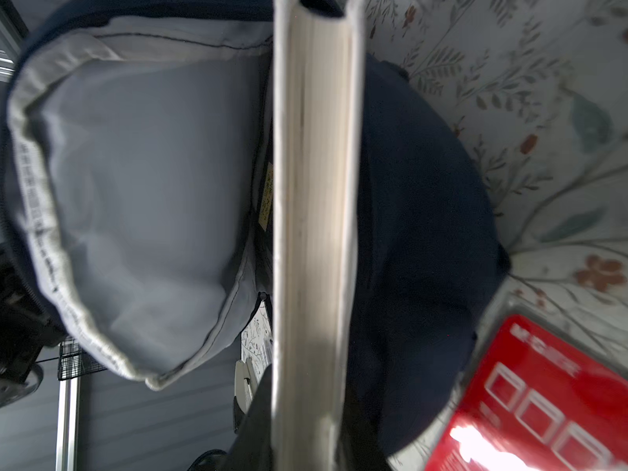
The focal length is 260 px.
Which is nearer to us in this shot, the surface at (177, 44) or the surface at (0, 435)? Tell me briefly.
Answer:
The surface at (177, 44) sits closer.
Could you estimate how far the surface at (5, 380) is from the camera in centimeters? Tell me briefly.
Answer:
The surface at (5, 380) sits about 15.8 cm away.
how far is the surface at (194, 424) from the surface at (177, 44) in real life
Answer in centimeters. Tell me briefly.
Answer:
approx 83.9 cm
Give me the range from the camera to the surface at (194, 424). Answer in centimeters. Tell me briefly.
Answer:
The depth is 70.5 cm.
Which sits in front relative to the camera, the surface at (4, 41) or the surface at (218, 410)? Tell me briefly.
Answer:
Closer: the surface at (4, 41)
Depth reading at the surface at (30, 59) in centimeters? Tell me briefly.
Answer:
That's 11.0 cm.
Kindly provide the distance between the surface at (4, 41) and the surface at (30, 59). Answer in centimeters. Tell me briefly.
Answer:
65.2 cm
